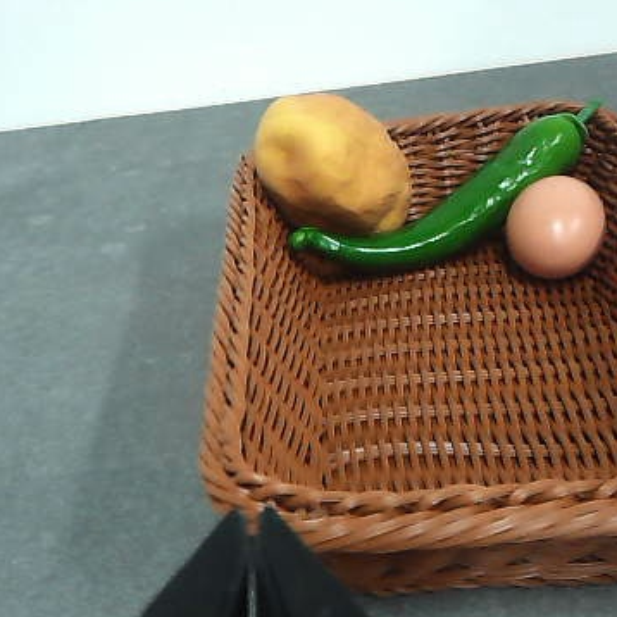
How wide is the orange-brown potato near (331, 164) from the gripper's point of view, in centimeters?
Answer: 7.5 centimeters wide.
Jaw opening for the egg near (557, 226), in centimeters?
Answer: Roughly 4.2 centimeters.
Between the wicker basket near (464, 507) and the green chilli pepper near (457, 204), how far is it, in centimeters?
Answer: approx 22.7 centimeters
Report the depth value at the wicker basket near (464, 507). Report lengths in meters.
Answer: It's about 0.195 meters away.
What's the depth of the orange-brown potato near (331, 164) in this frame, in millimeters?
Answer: That's 352 millimeters.
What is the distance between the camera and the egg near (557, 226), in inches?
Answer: About 13.7 inches.
